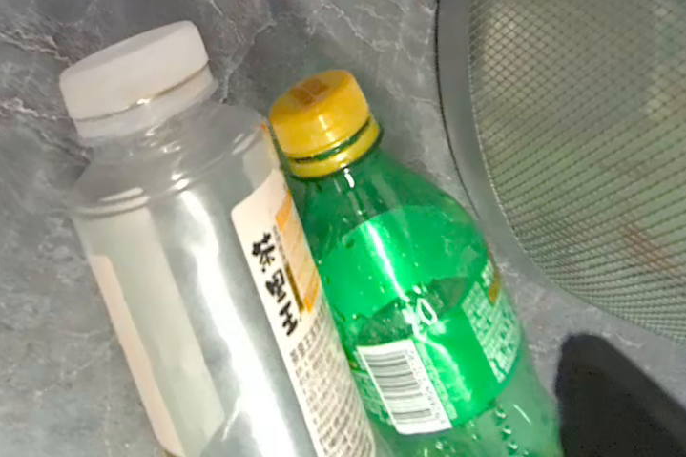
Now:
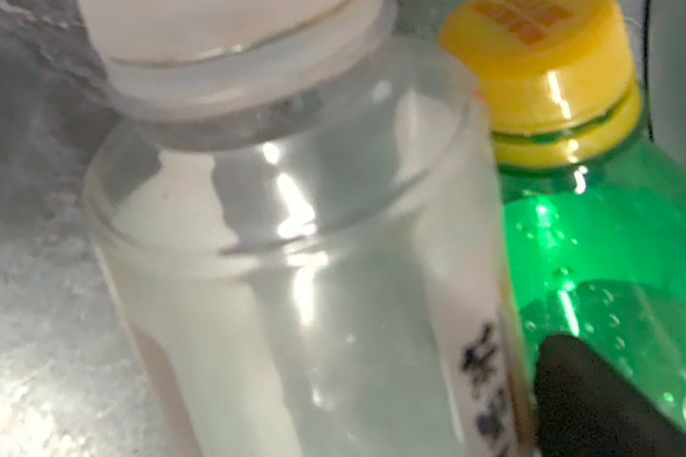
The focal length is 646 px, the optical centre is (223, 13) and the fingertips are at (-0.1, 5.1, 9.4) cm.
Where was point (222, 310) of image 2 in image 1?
[134, 222]
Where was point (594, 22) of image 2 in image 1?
[339, 89]
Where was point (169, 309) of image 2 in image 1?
[107, 228]
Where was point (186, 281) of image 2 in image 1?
[115, 212]
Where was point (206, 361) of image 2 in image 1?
[130, 258]
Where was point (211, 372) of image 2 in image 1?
[133, 264]
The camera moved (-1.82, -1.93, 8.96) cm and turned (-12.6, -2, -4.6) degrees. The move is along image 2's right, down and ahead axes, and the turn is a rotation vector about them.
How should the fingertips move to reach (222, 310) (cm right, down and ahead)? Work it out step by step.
Same point in image 1: (134, 222)
Lens distortion: small
Corrected for the turn = (134, 222) rotated by (12.6, 2, 4.6) degrees = (150, 66)
Disparity in y = 66 − 310 = -244 px
Pixels from centre = 66 − 13 = 53 px
Depth = (focal length × move down − pixels from centre × move ahead) ÷ disparity = (646 × (-1.93) − 53 × 8.96) ÷ (-244) = (-1246.78 − 474.88) ÷ (-244) = -1721.66 ÷ (-244) = 7.1 cm
Right of the camera ≈ 0.0 cm
Down from the camera ≈ 3.0 cm
Offset = (right, down, depth) − fingertips = (0.0, 3.0, 7.1) − (-0.1, 5.1, 9.4) = (0.1, -2.1, -2.3) cm
Between the fingers? no
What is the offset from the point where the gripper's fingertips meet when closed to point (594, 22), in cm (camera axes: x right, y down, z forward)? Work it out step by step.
Same point in image 1: (339, 89)
Lens distortion: small
Corrected for the turn = (339, 89) rotated by (12.6, 2, 4.6) degrees = (361, -43)
Disparity in x = 361 − 594 = -233 px
Pixels from centre = 361 − 223 = 138 px
Depth = (focal length × move right − pixels from centre × move ahead) ÷ disparity = (646 × (-1.82) − 138 × 8.96) ÷ (-233) = (-1175.72 − 1236.48) ÷ (-233) = -2412.2 ÷ (-233) = 10.4 cm
Right of the camera = (x − centre x) × depth ÷ focal length = (594 − 223) × 10.4 ÷ 646 = 6.0 cm
Down from the camera = (y − centre y) × depth ÷ focal length = (22 − 13) × 10.4 ÷ 646 = 0.1 cm
Offset = (right, down, depth) − fingertips = (6.0, 0.1, 10.4) − (-0.1, 5.1, 9.4) = (6.1, -5.0, 1.0) cm
Between the fingers? no
